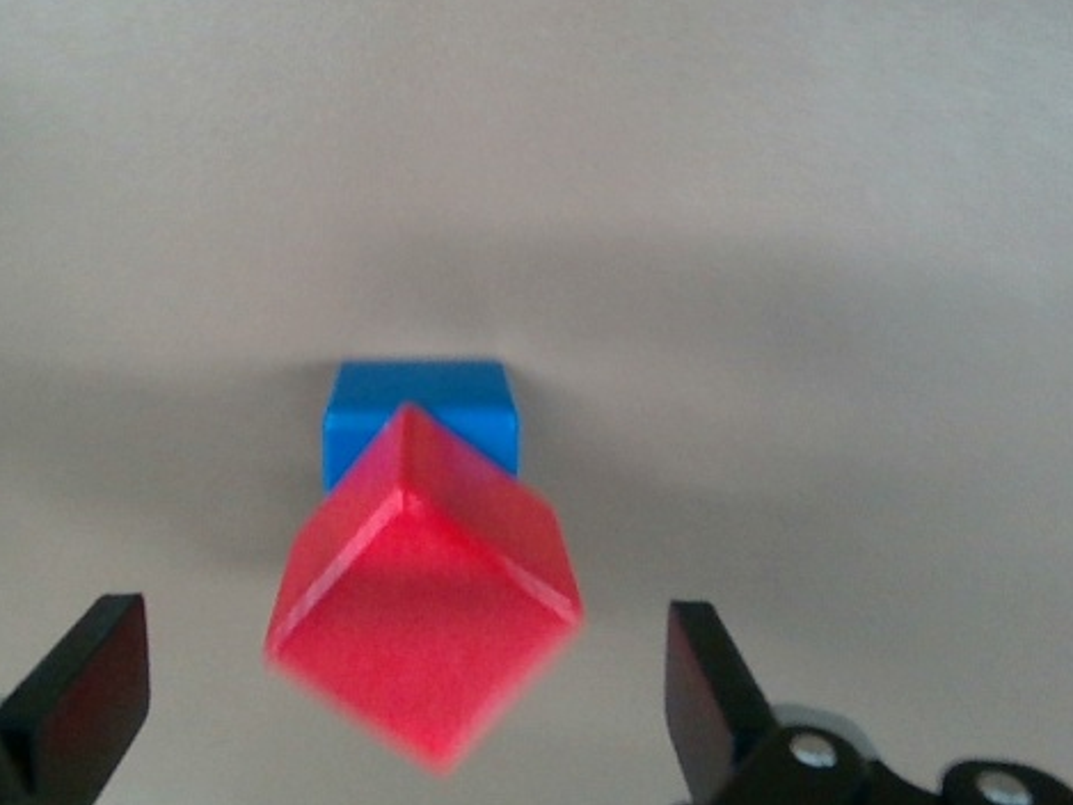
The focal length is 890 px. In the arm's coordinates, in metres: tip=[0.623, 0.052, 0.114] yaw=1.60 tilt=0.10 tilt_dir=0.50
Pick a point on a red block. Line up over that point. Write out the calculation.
Red block: at (426, 614)
Spot straight below the gripper: (417, 579)
Offset right in the picture ≈ 0.002 m
Offset up in the picture ≈ -0.008 m
Picture right, in the arm's axes = (cos(yaw), sin(yaw)) = (cos(1.60), sin(1.60)) = (-0.029, 1.000)
Picture up, in the arm's axes = (-sin(yaw), cos(yaw)) = (-1.000, -0.029)
Move = offset right × picture right + offset up × picture up = 0.002 × (-0.029, 1.000) + (-0.008) × (-1.000, -0.029) = (0.008, 0.002) m
Target = tip + move = (0.623, 0.052) + (0.008, 0.002) = (0.631, 0.054) m
Distance to move = √(0.008² + 0.002²) = 0.008 m
Lined up to begin with (within 0.02 m)? 0.008 < 0.02, so yes
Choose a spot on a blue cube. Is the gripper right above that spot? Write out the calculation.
Blue cube: at (419, 380)
Spot straight below the gripper: (417, 579)
Offset right in the picture ≈ 0.001 m
Offset up in the picture ≈ 0.019 m
Picture right, in the arm's axes = (cos(yaw), sin(yaw)) = (cos(1.60), sin(1.60)) = (-0.029, 1.000)
Picture up, in the arm's axes = (-sin(yaw), cos(yaw)) = (-1.000, -0.029)
Move = offset right × picture right + offset up × picture up = 0.001 × (-0.029, 1.000) + 0.019 × (-1.000, -0.029) = (-0.019, 0.000) m
Target = tip + move = (0.623, 0.052) + (-0.019, 0.000) = (0.604, 0.052) m
Distance to move = √((-0.019)² + 0.000²) = 0.019 m
Lined up (within 0.02 m)? 0.019 < 0.02, so yes
